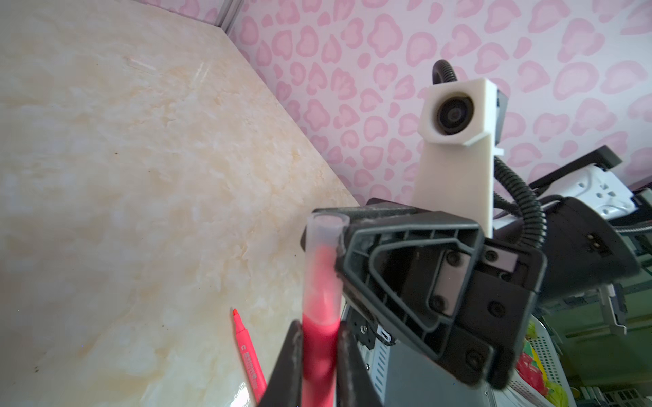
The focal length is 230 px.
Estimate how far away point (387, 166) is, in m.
0.701
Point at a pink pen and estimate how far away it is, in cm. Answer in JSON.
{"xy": [322, 284], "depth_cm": 7.9}
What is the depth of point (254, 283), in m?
0.330
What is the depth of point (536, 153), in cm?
56.1
